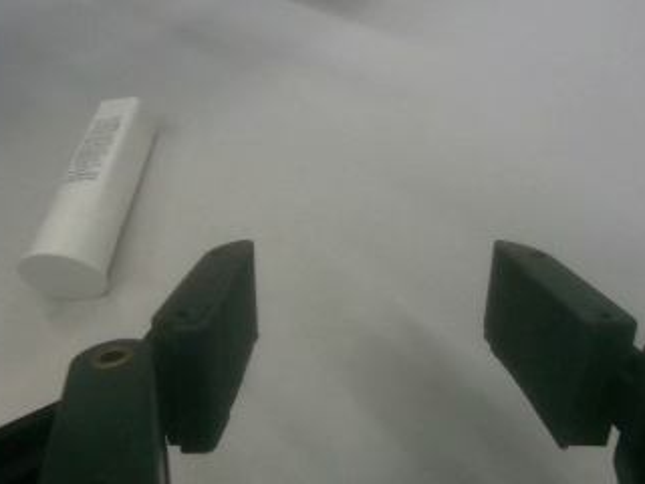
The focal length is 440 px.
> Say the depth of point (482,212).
155 mm
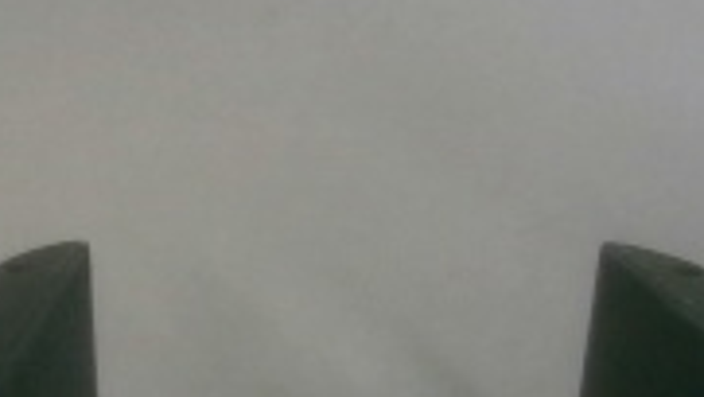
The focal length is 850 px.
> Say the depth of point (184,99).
166 mm
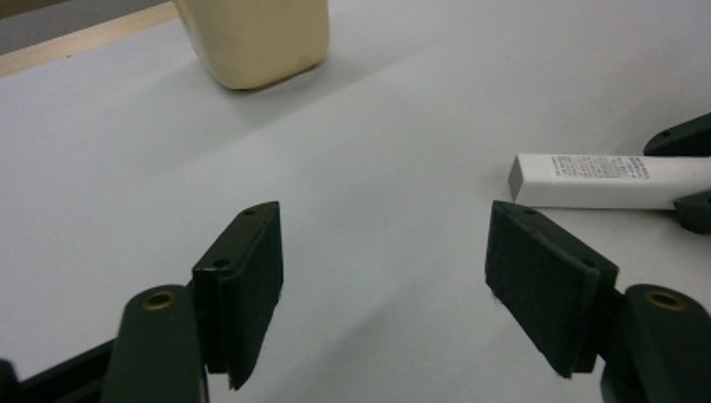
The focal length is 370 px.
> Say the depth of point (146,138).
223 mm
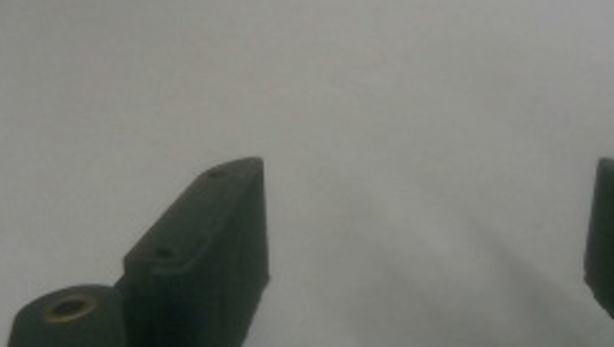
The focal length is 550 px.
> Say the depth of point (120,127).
168 mm
